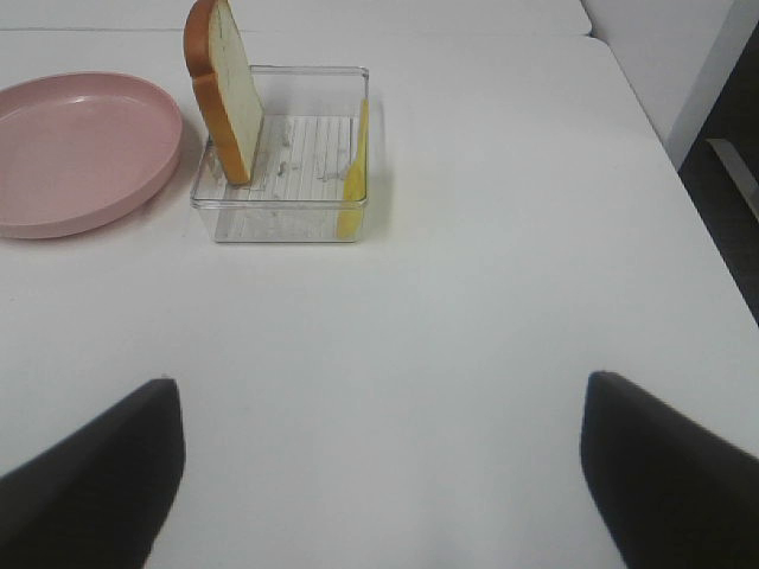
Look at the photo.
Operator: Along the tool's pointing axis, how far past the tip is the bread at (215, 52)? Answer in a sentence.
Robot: Measured along the approach axis, the fingertips are short of the bread at (215, 52) by 36.9 centimetres.
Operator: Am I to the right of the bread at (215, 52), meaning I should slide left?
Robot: Yes
